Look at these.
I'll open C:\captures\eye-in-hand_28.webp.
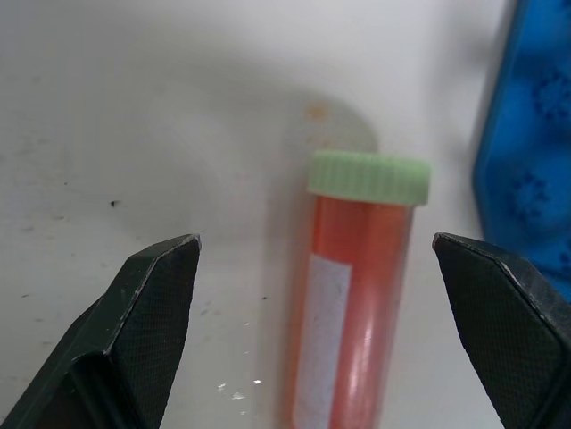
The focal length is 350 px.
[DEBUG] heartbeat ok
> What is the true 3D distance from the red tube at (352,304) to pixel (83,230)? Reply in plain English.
It's about 0.081 metres.
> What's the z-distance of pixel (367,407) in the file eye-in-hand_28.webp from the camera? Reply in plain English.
About 0.110 metres.
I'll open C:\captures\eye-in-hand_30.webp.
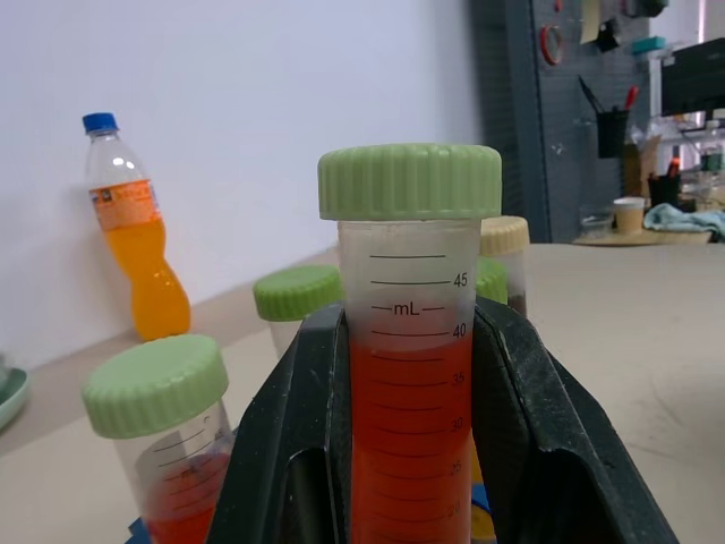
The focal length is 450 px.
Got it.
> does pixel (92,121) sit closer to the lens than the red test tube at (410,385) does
nope
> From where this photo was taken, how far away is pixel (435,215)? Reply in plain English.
It's roughly 0.069 metres from the lens.
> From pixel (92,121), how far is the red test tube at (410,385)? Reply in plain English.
Straight line: 0.484 metres.
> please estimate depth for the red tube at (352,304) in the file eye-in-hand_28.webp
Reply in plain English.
0.103 metres from the camera.
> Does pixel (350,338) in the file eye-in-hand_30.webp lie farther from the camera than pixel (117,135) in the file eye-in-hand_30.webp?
nope
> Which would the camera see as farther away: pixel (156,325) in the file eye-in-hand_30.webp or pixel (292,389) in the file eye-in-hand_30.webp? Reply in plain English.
I'd go with pixel (156,325) in the file eye-in-hand_30.webp.
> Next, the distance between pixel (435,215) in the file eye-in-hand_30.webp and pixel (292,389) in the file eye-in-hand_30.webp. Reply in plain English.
Around 0.034 metres.
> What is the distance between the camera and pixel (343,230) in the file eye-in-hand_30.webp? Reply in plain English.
Approximately 0.080 metres.
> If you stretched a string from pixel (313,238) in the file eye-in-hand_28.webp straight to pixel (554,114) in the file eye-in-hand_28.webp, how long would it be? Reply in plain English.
Around 0.101 metres, point to point.
